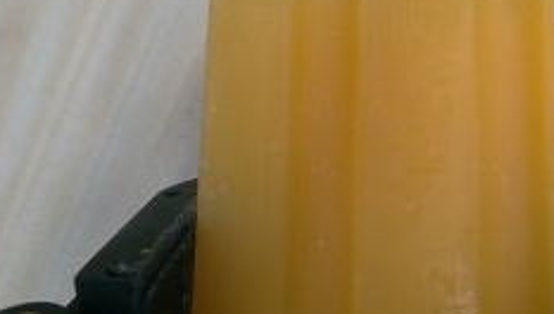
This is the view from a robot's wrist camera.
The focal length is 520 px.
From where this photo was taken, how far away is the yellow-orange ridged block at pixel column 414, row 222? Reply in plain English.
The range from the camera to the yellow-orange ridged block at pixel column 414, row 222 is 7.5 cm.
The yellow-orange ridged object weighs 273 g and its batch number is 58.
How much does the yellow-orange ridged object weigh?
273 g
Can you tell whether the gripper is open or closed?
Can't tell from this view
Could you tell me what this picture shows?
A close-up of a yellow-orange object with vertical ridges, with an angular black part beside it at the lower left and a pale, streaked surface behind.
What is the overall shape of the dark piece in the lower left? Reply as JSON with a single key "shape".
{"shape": "angular, with a slanted edge"}
